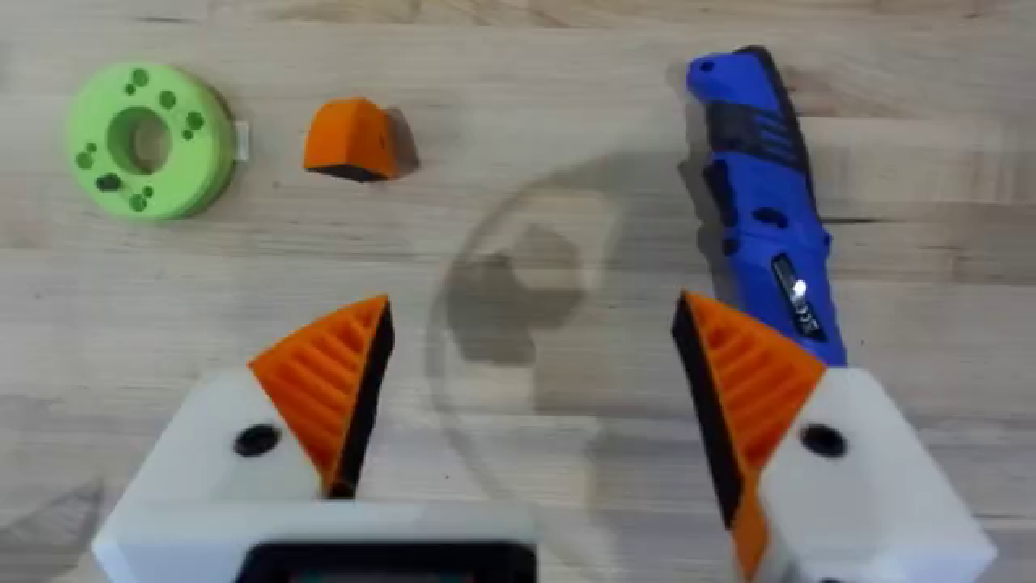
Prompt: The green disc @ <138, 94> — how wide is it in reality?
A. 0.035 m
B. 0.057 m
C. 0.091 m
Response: C

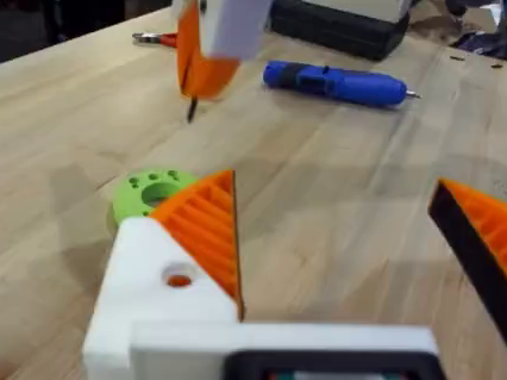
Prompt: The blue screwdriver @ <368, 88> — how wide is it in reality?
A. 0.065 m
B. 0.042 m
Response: B

